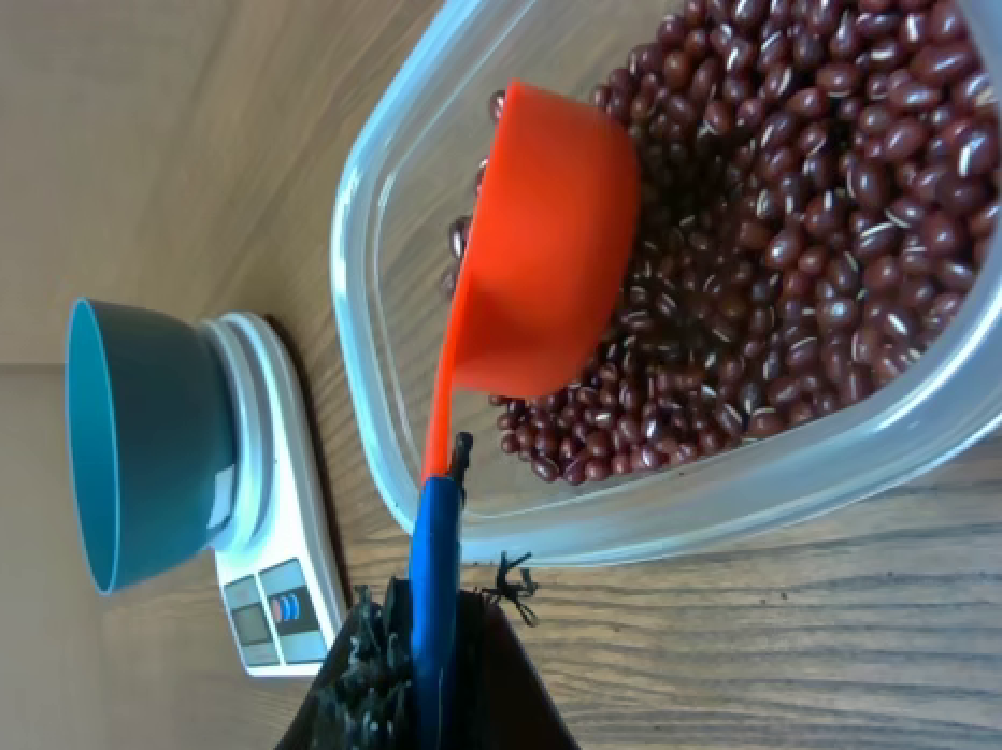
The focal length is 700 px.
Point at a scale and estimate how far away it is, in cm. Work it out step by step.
Position in the image: (272, 546)
Edges: (214, 506), (319, 484)
Size in pixels = sqrt((319 - 214)**2 + (506 - 484)**2) = 107 px
Actual size ~ 5.9 cm
Depth = focal length * actual size / size in pixels = 700 * 5.9 / 107 = 38.6 cm
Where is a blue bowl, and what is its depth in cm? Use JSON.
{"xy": [147, 409], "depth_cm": 33.9}
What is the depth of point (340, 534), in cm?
37.1
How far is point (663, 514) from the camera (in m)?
0.117
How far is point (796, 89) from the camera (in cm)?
13.5
